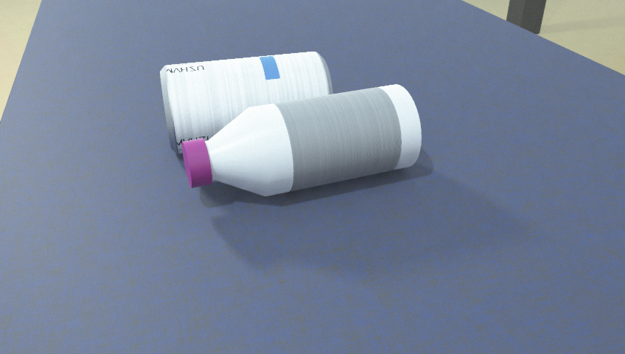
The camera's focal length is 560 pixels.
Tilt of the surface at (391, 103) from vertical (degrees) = 61
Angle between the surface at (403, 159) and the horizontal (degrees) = 69
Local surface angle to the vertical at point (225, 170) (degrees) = 0
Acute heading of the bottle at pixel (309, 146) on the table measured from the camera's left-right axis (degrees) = 21
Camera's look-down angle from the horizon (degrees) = 32
